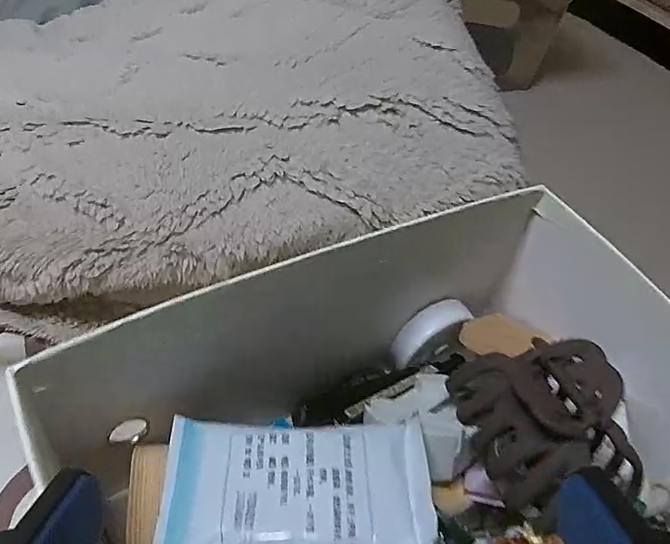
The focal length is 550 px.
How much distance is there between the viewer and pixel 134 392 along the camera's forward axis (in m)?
0.20

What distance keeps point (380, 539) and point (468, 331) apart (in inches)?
5.63

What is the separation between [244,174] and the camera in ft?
0.92

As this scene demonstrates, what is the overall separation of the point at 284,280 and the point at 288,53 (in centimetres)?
17.5

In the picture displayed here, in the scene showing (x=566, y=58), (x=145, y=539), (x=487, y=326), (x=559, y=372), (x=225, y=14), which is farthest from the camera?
(x=566, y=58)

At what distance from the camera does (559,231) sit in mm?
271

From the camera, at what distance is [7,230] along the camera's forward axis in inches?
9.90

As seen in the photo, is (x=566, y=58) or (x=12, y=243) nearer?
(x=12, y=243)

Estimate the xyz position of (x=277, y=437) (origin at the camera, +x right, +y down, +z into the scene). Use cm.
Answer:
(-2.1, 6.1, 19.4)

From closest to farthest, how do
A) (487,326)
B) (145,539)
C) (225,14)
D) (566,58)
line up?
(145,539) < (487,326) < (225,14) < (566,58)

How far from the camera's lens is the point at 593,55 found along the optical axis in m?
0.81

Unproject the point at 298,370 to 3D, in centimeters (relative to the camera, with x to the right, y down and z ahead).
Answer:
(-1.7, 4.7, 25.6)

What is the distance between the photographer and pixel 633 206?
509 millimetres

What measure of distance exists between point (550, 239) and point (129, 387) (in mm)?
220

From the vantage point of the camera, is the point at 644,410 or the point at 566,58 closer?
the point at 644,410

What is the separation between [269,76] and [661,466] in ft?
1.03

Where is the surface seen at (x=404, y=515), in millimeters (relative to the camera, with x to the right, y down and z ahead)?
(23, 81, 168)

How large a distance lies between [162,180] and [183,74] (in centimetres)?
8.5

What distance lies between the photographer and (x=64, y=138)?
288mm

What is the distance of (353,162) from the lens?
286mm

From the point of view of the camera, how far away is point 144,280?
0.835 feet

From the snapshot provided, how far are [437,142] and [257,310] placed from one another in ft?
0.49
